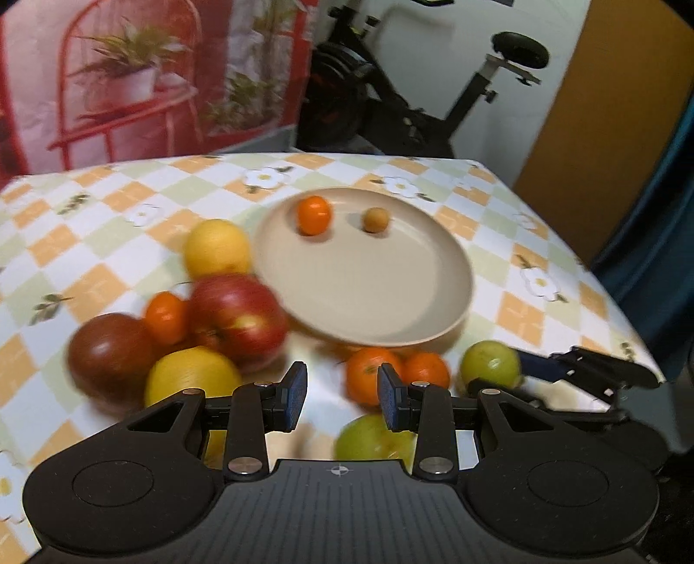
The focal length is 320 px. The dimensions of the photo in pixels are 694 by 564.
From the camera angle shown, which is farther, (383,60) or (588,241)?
(383,60)

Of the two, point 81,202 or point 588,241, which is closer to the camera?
point 81,202

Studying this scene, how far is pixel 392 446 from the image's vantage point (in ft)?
0.495

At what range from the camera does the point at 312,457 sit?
0.181 m

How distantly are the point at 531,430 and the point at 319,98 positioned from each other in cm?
140.2

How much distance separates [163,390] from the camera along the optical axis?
5.61 inches

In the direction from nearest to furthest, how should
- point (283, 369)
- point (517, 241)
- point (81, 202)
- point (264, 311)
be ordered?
point (264, 311)
point (283, 369)
point (81, 202)
point (517, 241)

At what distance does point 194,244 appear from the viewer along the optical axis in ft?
0.713

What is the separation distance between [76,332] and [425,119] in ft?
3.839

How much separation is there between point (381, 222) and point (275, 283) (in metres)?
0.129

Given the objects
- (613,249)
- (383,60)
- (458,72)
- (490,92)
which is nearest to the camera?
(613,249)

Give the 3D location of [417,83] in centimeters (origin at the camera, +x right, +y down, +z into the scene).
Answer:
(34.1, -92.8, 119.2)

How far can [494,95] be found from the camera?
86.4cm

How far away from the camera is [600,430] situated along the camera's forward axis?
132mm

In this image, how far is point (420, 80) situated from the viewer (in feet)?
3.867

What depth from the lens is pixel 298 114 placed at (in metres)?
1.270

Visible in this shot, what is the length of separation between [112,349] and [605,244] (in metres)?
0.999

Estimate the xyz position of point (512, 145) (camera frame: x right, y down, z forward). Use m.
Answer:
(0.741, -0.637, 1.148)

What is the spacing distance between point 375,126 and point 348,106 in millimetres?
140

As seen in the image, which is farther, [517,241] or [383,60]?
[383,60]

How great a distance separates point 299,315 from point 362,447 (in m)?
0.101

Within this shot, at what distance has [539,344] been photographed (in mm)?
274

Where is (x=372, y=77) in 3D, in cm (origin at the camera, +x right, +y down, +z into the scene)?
(12.5, -82.8, 104.6)
